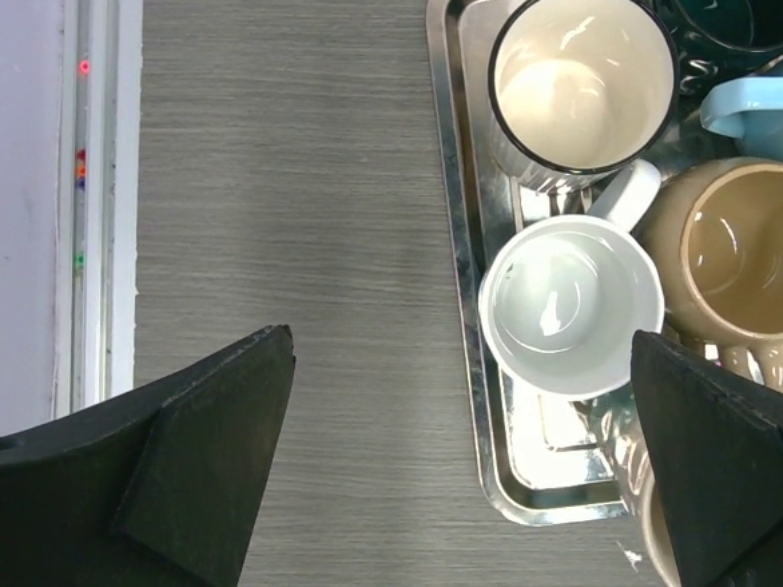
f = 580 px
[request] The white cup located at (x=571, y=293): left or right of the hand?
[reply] right
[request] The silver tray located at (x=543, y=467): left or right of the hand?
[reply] right
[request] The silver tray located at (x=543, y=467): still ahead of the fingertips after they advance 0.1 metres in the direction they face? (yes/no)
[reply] no
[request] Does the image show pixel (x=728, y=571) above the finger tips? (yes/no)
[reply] no
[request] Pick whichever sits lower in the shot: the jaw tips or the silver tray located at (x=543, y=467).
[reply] the silver tray located at (x=543, y=467)
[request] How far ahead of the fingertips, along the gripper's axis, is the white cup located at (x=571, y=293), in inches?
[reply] 5.3 inches
